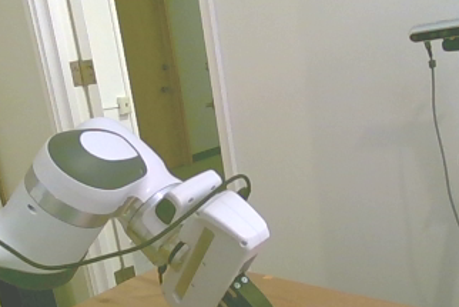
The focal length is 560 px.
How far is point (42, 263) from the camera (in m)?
0.564
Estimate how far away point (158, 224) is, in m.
0.586
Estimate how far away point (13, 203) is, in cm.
55.8
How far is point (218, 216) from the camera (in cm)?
54.1
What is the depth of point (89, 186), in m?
0.530
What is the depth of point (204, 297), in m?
0.619
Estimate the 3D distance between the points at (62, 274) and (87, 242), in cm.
4.8
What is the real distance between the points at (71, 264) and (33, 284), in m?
0.042
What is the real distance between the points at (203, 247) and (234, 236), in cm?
6.3
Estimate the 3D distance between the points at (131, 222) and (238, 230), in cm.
13.9
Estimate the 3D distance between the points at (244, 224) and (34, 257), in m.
0.214
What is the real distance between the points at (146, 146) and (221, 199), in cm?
14.4
